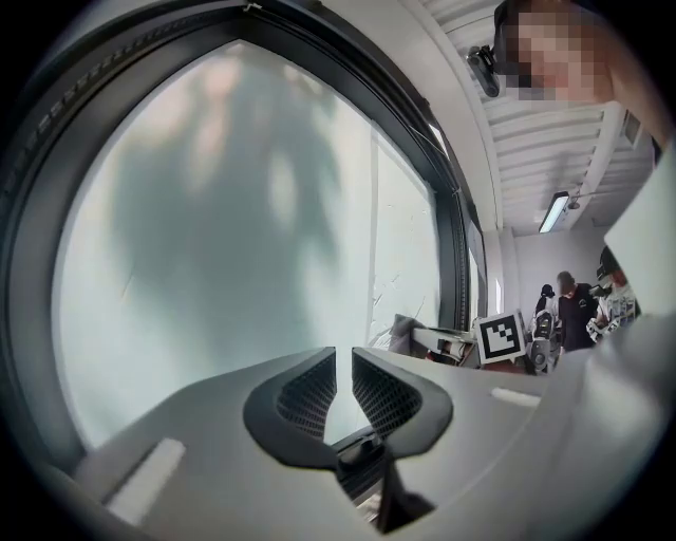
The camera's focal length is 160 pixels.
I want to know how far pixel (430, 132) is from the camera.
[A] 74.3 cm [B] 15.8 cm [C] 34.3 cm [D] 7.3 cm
C
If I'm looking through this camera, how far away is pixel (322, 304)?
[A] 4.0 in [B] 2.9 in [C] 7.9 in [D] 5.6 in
C
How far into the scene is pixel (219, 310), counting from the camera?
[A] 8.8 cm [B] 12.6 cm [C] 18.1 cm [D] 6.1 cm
B
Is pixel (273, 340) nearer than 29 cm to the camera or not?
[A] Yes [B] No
A
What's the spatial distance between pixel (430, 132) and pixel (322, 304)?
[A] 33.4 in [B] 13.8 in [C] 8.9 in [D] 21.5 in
D
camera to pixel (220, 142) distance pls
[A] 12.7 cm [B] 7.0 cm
A
